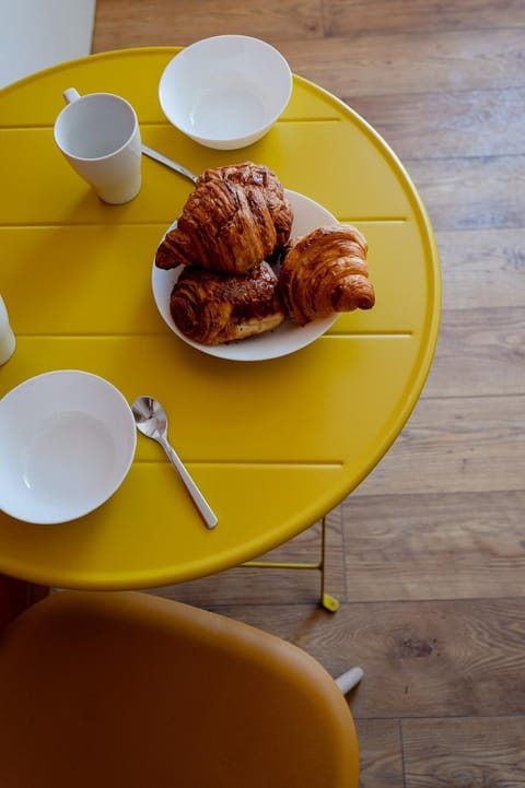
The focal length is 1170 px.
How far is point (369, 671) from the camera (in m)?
1.583
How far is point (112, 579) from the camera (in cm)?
108.9
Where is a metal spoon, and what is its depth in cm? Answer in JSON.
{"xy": [159, 433], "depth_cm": 115.4}
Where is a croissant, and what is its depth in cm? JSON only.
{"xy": [229, 221], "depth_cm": 113.0}
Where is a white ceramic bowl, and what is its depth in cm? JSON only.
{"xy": [225, 91], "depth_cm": 133.2}
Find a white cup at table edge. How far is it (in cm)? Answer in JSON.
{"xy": [102, 143], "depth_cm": 125.3}
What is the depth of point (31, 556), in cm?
110.1
